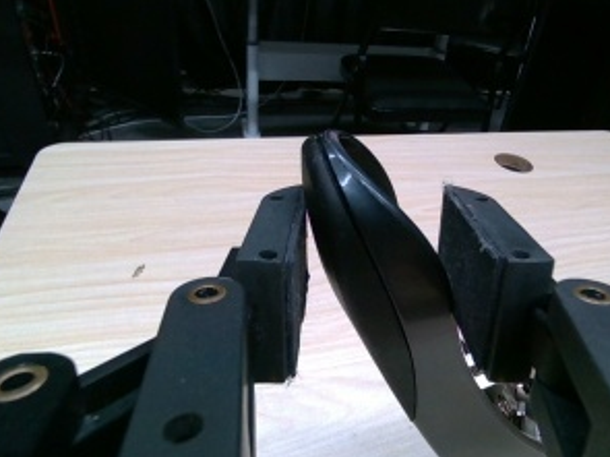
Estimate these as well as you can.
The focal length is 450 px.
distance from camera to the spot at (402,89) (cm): 128.7
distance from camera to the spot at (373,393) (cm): 28.8
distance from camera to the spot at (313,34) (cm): 202.2
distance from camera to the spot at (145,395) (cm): 5.6
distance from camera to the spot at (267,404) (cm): 28.1
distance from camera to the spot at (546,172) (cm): 54.2
